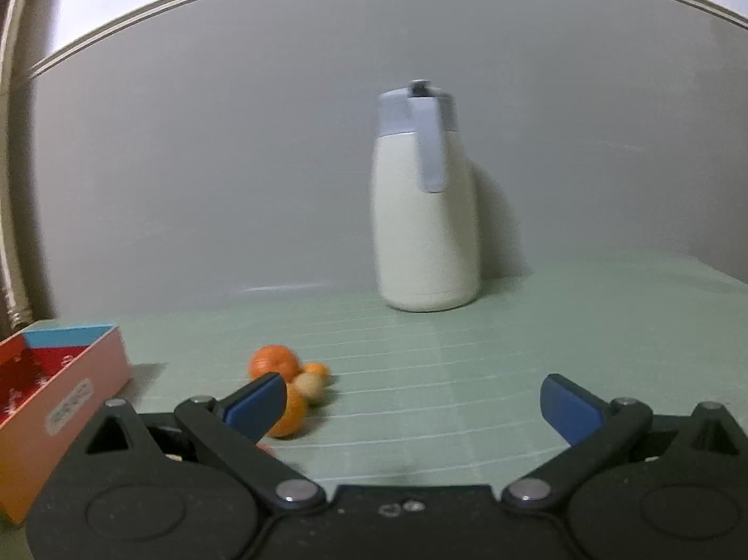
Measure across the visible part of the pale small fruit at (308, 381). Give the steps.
Physical span ≈ 2.5 cm
Opposite edges: (300, 373), (323, 396)
Span in the image = √((323 − 300)² + (396 − 373)²) = 33 px
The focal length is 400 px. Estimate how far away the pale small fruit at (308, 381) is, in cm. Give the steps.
Distance = focal length × physical span ÷ span in the image = 400 × 2.5 ÷ 33 = 30.3 cm
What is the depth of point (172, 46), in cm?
50.2
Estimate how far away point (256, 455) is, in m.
0.071
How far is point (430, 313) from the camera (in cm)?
48.2
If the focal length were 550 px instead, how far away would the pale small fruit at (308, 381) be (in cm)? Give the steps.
Distance = focal length × physical span ÷ span in the image = 550 × 2.5 ÷ 33 = 41.7 cm
